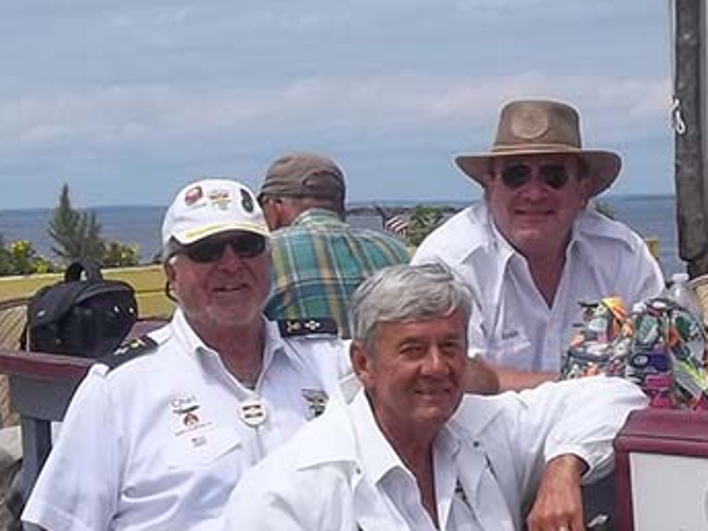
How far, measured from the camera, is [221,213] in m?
3.80

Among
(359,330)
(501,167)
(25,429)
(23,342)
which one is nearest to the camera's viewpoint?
(359,330)

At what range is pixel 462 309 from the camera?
332 cm

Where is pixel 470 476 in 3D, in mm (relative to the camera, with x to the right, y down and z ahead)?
(178, 323, 3375)

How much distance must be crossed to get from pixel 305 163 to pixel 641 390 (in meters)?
2.61

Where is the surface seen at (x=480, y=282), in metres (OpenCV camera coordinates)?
(0.26, 0.04, 4.47)

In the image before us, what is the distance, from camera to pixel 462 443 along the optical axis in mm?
3403

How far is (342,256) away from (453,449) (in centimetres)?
158

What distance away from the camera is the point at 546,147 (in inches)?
174

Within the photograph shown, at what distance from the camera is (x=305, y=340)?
404cm

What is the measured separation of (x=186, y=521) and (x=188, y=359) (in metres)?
0.28

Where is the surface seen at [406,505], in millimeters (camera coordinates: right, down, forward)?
(78, 359, 3296)

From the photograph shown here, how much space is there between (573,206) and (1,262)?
661cm

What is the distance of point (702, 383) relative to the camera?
3931 millimetres

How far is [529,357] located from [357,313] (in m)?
1.16

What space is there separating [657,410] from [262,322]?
86cm

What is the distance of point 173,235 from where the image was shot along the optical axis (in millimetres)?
3816

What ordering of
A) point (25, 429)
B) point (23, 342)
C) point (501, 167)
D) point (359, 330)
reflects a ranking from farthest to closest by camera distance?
1. point (23, 342)
2. point (25, 429)
3. point (501, 167)
4. point (359, 330)

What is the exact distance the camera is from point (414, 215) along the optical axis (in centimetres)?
1110

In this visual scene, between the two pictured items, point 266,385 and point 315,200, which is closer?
point 266,385

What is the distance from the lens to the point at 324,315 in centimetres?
471
